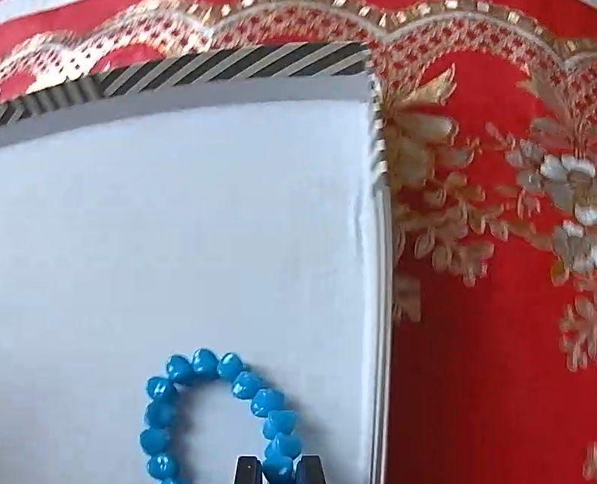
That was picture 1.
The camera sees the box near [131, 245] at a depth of 0.19 m.
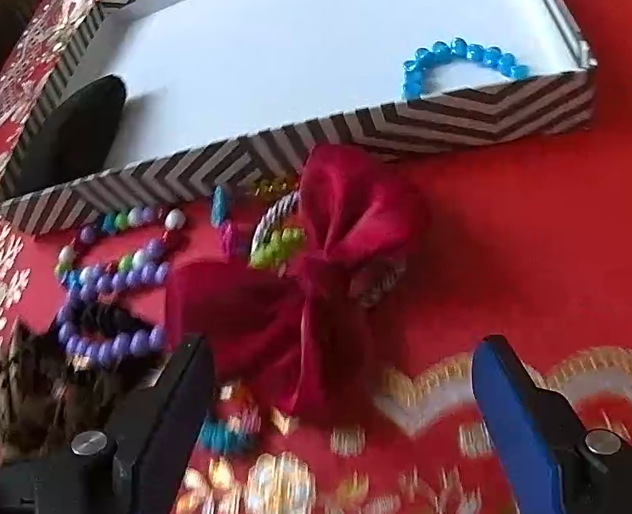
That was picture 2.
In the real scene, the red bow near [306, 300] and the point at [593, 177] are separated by 0.13 m, point to point.
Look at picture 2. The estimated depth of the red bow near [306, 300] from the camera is 0.17 m.
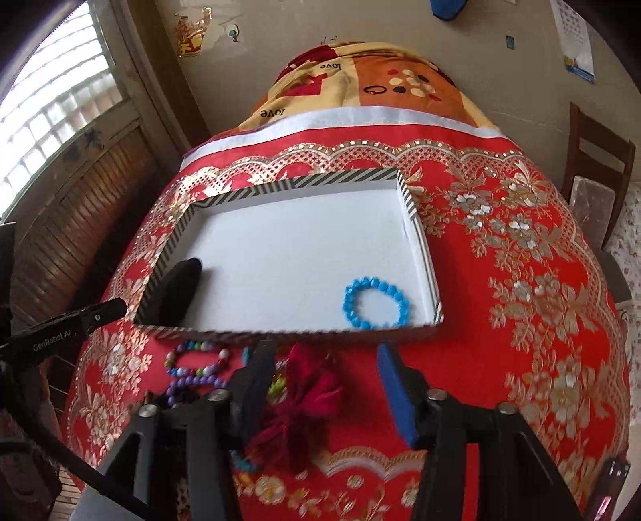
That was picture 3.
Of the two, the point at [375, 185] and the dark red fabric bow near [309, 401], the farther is the point at [375, 185].
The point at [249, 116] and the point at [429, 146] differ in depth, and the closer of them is the point at [429, 146].
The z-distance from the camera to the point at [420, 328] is 0.18 m.
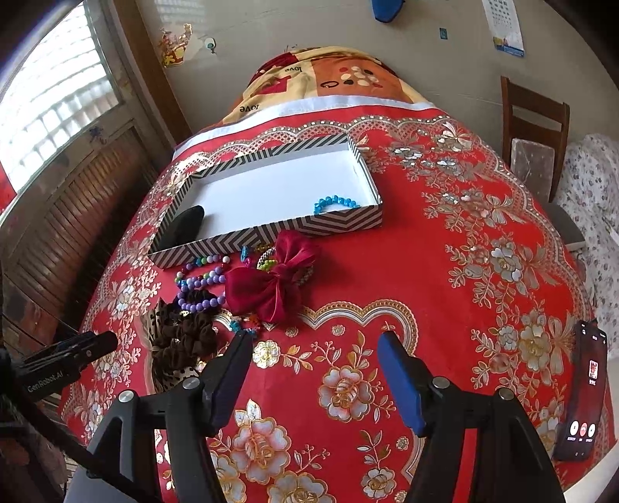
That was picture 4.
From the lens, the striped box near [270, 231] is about 0.27 m away.
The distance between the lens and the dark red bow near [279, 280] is 0.23 m.
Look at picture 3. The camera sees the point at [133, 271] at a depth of 0.36 m.
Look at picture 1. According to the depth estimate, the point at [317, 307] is 0.16 m from the camera.
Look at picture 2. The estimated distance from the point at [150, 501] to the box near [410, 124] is 0.16 m.
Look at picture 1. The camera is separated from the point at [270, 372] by 0.15 m.
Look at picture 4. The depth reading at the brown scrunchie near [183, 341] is 0.22 m.
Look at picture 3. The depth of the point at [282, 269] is 0.28 m.
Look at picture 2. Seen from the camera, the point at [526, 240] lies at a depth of 0.18 m.
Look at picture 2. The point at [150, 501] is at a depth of 0.07 m.
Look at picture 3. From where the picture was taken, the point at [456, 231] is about 0.26 m away.
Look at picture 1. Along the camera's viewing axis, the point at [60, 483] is 0.13 m out.
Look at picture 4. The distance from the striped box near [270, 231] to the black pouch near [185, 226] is 0.14 m.
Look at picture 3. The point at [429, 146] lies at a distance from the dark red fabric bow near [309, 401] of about 0.40 m.
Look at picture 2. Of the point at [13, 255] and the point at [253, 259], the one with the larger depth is the point at [13, 255].
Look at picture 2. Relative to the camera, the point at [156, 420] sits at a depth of 0.08 m.
